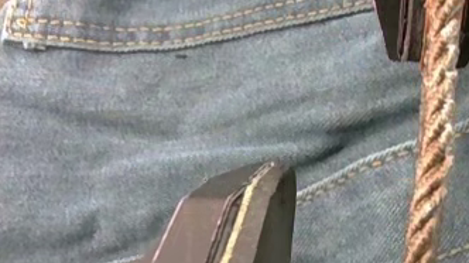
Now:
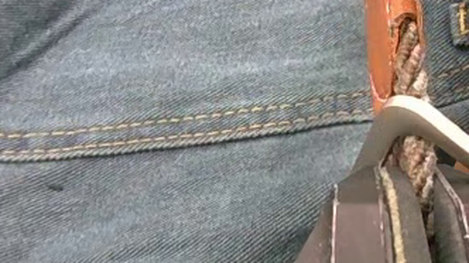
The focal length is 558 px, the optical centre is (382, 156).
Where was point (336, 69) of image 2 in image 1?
out of view
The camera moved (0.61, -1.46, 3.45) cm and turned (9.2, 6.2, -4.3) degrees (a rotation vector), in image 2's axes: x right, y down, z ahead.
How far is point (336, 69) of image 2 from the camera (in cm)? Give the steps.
In image 1: out of view, so can't triangulate
Depth: about 16.1 cm
